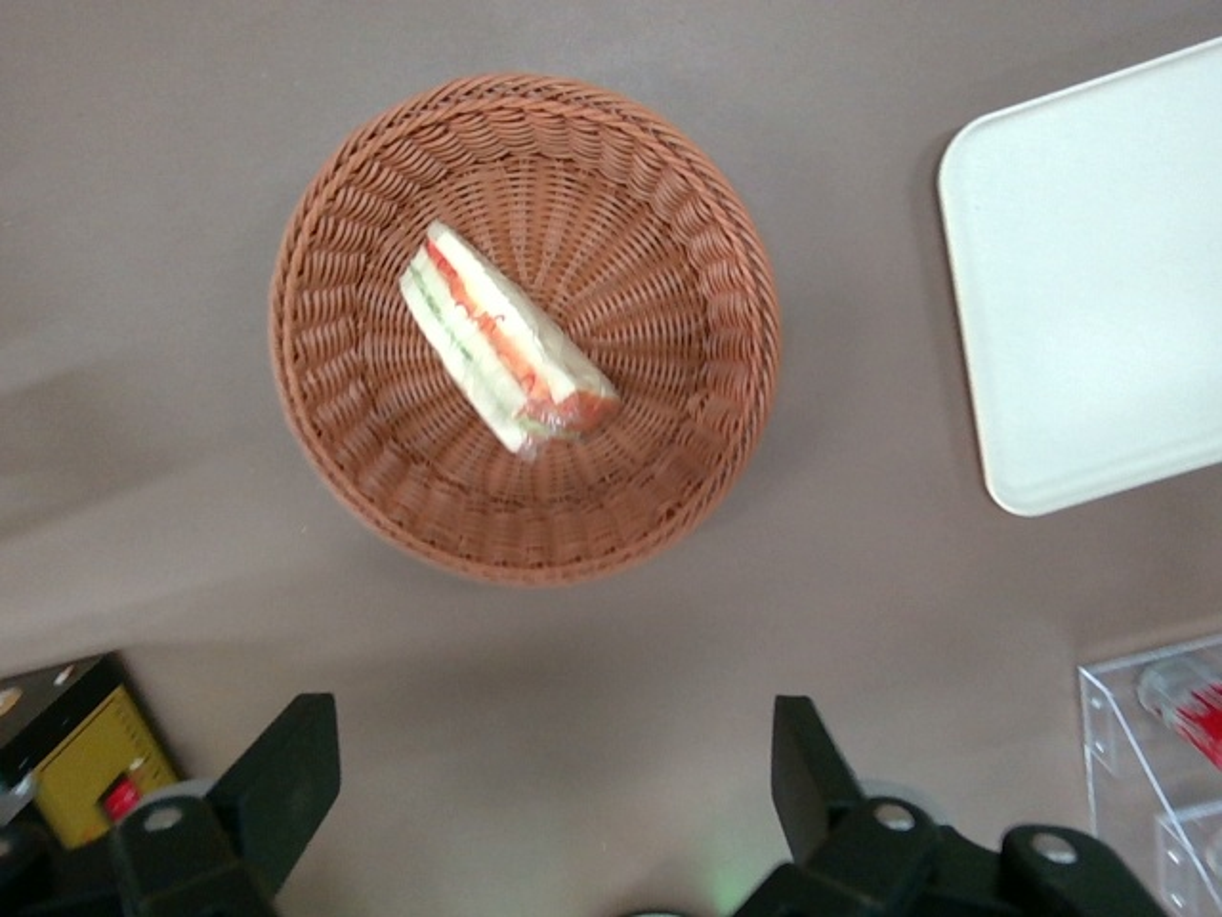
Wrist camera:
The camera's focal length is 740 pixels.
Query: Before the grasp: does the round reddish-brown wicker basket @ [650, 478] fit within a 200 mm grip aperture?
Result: no
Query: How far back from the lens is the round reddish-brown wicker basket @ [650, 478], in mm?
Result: 489 mm
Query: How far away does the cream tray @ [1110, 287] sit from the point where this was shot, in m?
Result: 0.476 m
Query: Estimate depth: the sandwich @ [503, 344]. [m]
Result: 0.378 m
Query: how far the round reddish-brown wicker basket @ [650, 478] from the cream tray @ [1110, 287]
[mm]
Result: 322 mm
